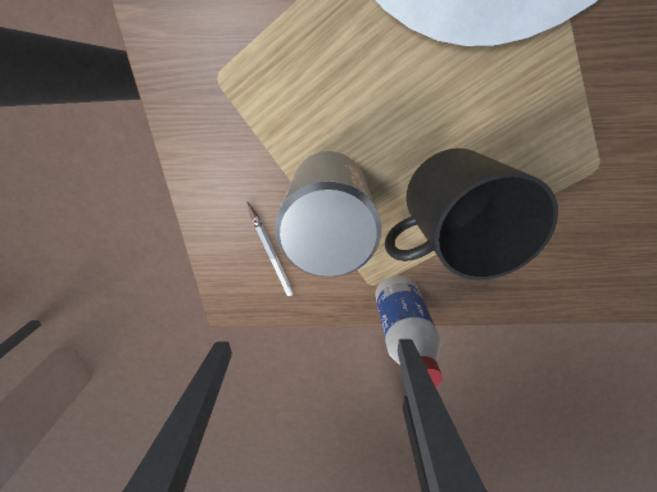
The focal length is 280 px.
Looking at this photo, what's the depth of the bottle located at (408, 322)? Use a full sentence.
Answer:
The bottle located at (408, 322) lies at roughly 28 cm from the camera.
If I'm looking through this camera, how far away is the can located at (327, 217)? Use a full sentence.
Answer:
From the viewpoint of this photo, the can located at (327, 217) is 19 cm away.
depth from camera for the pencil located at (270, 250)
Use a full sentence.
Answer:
The pencil located at (270, 250) sits 32 cm from the camera.
